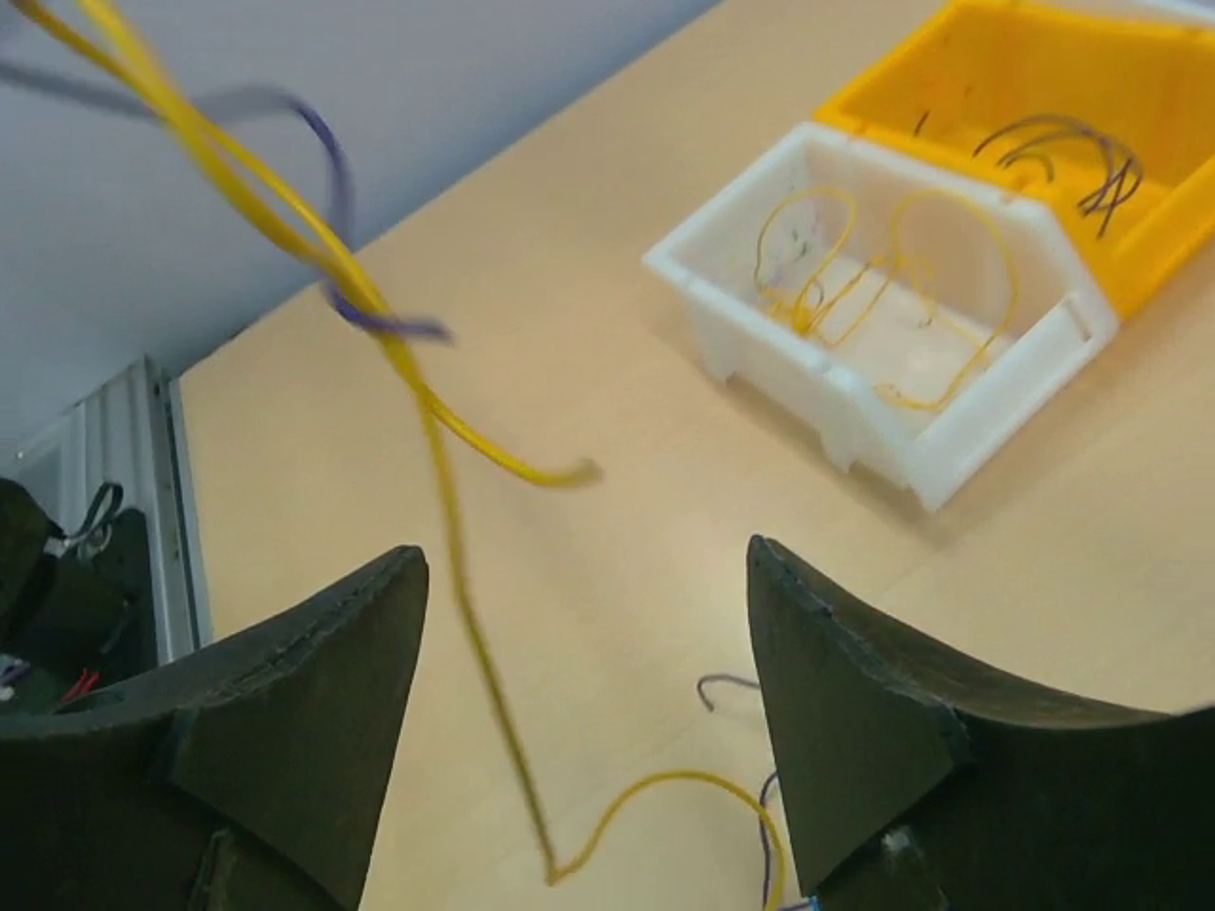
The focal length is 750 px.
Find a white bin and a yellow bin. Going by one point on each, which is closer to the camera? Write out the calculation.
White bin: pixel (925, 450), depth ≈ 30.9 cm
Yellow bin: pixel (1077, 112), depth ≈ 39.4 cm
Compare the depths: 30.9 < 39.4
Closer to the camera: white bin
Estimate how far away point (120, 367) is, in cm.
68.5
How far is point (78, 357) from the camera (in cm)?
66.2
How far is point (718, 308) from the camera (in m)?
0.349
